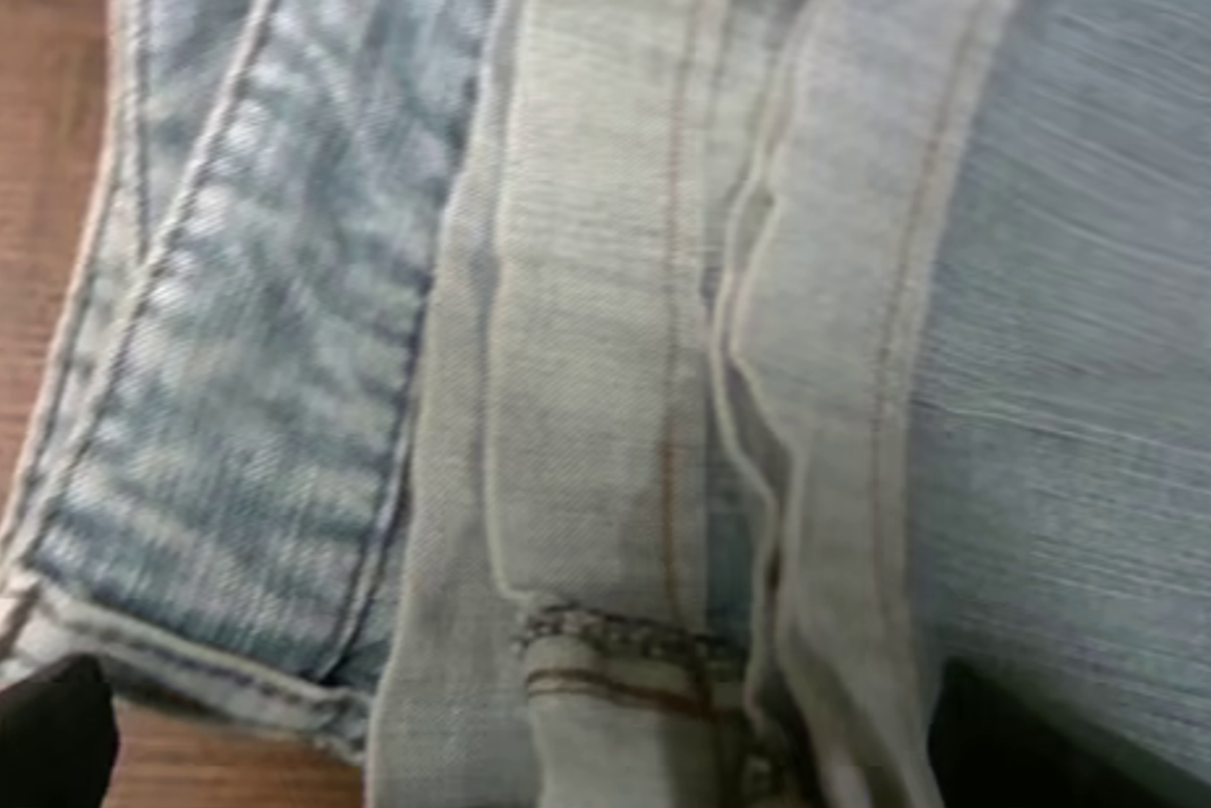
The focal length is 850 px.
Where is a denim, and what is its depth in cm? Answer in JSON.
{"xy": [200, 542], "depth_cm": 12.0}
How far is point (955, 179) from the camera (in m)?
0.148
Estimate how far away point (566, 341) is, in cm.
13.2
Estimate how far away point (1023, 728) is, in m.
0.078
